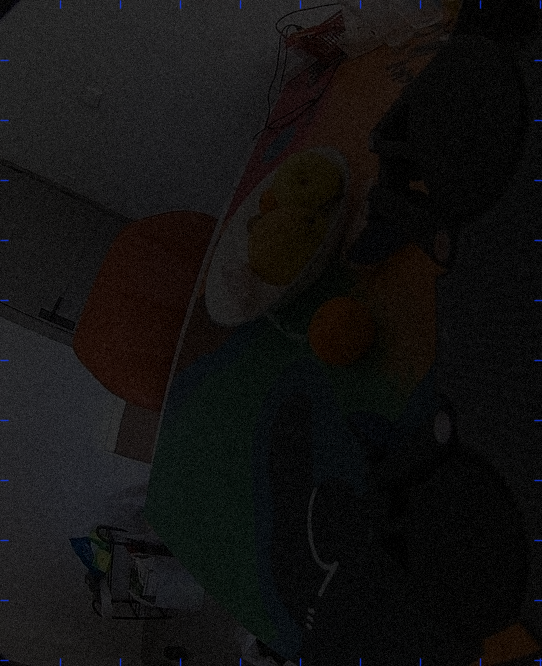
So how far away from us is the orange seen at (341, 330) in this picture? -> ~17.5 cm.
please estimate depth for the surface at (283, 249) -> ~21.1 cm.
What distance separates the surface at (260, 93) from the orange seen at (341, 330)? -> ~108.9 cm.
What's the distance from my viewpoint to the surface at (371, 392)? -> ~18.1 cm.
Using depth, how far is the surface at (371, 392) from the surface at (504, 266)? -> ~14.7 cm.
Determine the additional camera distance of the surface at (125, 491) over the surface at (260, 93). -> ~66.8 cm.
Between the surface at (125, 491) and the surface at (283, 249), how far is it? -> ~186.5 cm.
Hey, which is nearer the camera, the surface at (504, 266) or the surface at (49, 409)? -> The surface at (504, 266).
